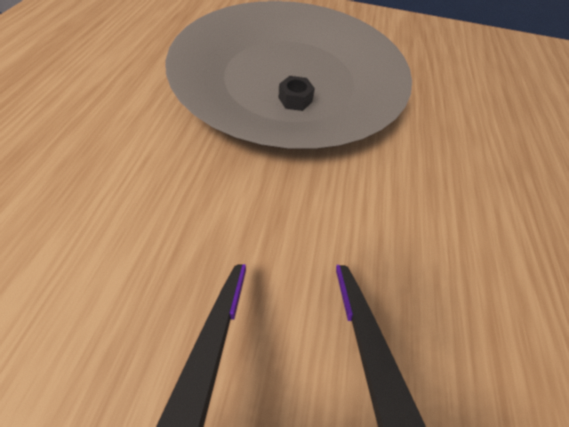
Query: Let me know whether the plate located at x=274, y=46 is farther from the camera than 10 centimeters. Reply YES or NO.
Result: YES
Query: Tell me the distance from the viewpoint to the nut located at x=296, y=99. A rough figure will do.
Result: 21 centimeters
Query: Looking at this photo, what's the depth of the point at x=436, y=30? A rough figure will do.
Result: 31 centimeters
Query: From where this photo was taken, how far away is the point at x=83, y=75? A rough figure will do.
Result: 23 centimeters
